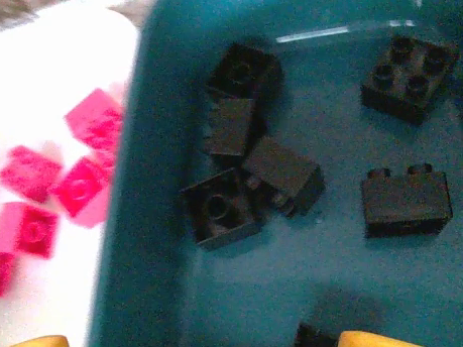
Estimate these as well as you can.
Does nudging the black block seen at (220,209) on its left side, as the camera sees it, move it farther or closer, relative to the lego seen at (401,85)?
Closer
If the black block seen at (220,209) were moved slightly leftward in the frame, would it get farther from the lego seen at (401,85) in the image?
Yes
